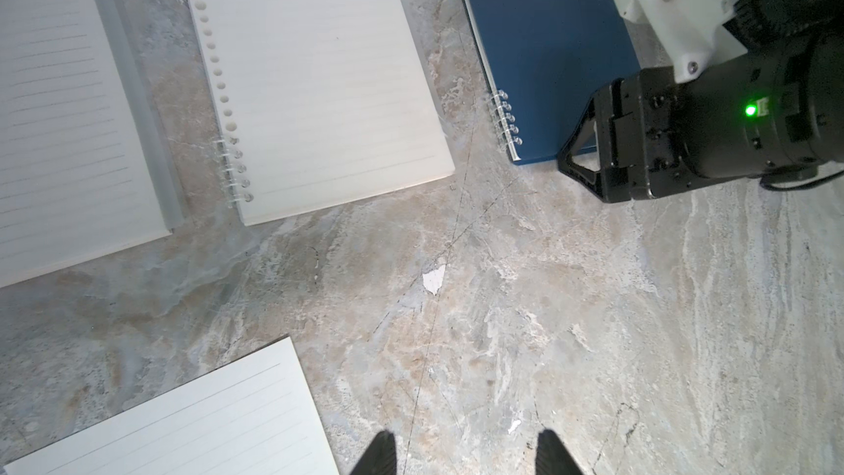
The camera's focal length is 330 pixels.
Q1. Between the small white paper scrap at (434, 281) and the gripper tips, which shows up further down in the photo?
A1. the gripper tips

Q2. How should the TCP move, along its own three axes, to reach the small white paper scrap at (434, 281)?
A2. left by 0.9 inches, down by 1.5 inches and forward by 5.6 inches

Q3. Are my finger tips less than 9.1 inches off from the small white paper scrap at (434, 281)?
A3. yep

